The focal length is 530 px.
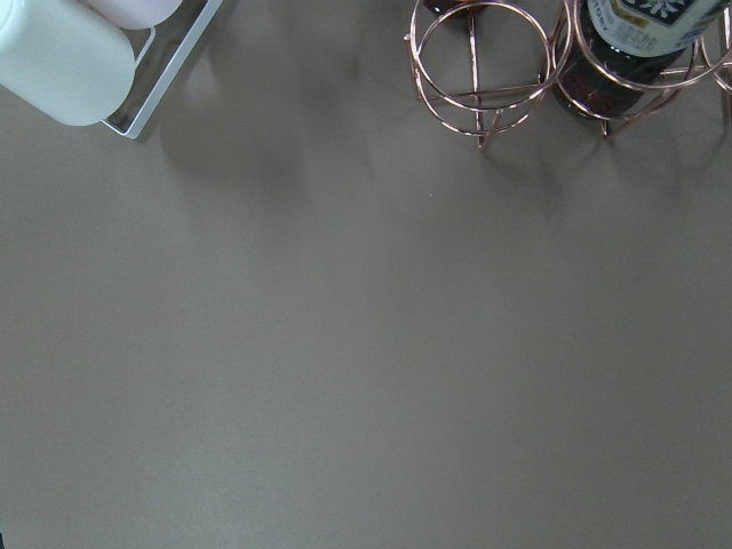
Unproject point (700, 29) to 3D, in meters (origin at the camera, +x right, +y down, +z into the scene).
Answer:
(0.155, -0.115, 0.245)

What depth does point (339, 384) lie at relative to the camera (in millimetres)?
414

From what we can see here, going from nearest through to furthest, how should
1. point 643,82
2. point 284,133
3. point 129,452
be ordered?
1. point 643,82
2. point 284,133
3. point 129,452

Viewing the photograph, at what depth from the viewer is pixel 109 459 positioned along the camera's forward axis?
1.472 ft

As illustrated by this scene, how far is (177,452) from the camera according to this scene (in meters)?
0.438

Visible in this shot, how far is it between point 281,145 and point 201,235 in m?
0.096

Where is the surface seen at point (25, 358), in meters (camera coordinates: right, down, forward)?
(-0.294, 0.070, 0.458)

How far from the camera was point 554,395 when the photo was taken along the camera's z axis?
389 mm

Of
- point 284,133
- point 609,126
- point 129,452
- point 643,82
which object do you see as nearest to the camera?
point 643,82

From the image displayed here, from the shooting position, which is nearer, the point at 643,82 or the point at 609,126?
the point at 643,82

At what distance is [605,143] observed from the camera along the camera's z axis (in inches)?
14.80

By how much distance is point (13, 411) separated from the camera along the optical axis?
18.20 inches

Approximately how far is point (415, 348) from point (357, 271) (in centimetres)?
7.3

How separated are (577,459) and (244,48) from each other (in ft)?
1.315

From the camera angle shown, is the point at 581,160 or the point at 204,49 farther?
the point at 204,49

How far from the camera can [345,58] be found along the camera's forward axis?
1.326ft

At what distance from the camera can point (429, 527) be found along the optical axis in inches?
16.06

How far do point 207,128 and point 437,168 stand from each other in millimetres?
185

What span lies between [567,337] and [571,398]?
0.045m

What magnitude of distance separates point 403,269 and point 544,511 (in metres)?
0.208

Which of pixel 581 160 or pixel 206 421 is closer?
pixel 581 160

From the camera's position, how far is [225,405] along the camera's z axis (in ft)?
1.411

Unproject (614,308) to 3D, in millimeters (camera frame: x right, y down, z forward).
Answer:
(177, 22, 380)
